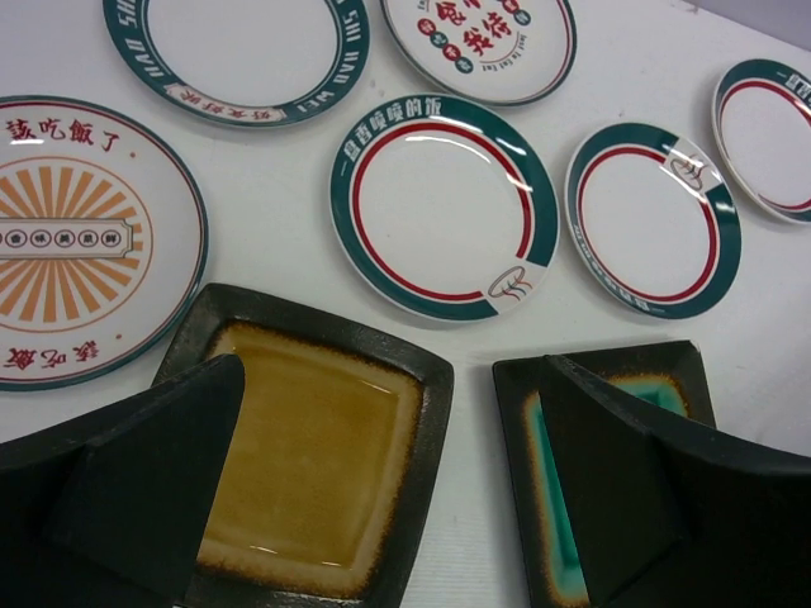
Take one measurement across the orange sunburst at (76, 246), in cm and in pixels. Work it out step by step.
True size ≈ 11.9 cm
Endpoints: (76, 158), (76, 328)
Size in the image = 328 − 158 = 170 px
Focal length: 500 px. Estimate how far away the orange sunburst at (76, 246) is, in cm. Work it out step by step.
Depth = focal length × true size ÷ size in the image = 500 × 11.9 ÷ 170 = 35.0 cm
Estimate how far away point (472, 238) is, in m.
0.41
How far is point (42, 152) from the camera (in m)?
0.34
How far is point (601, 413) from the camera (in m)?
0.10
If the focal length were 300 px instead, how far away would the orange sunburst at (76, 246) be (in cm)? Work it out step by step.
Depth = focal length × true size ÷ size in the image = 300 × 11.9 ÷ 170 = 21.0 cm
